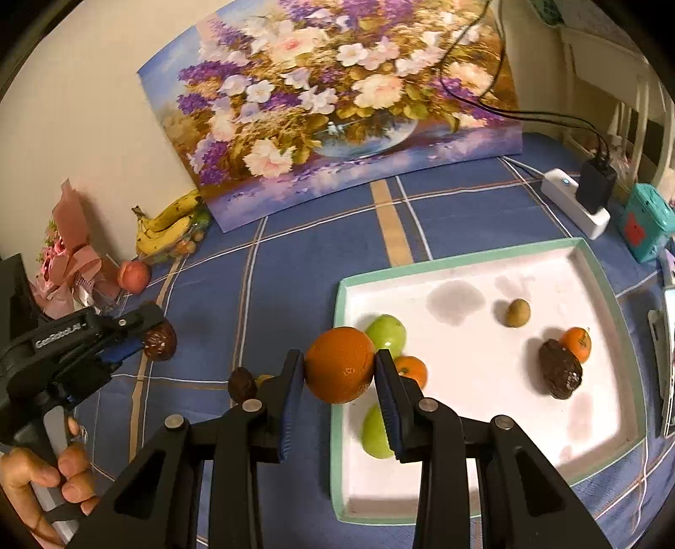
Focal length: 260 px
pixel (166, 293) distance to camera	42.9 cm
distance pixel (289, 258) to the orange located at (340, 364)	26.2 cm
